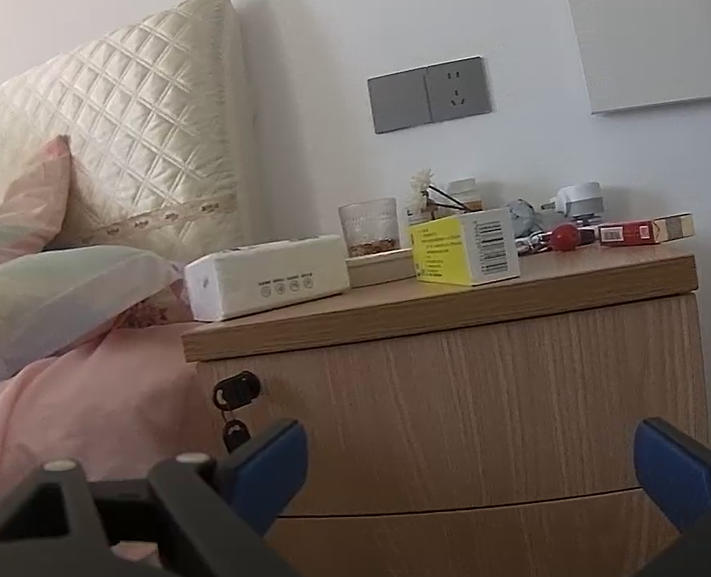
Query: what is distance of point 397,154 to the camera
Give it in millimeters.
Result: I'd say 900 mm.
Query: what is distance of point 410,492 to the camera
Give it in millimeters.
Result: I'd say 466 mm.
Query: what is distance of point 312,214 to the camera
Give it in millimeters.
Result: I'd say 947 mm.
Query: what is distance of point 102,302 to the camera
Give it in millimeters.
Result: I'd say 622 mm.
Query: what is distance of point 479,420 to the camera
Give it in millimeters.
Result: I'd say 440 mm.
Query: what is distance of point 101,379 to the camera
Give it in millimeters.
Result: I'd say 548 mm.
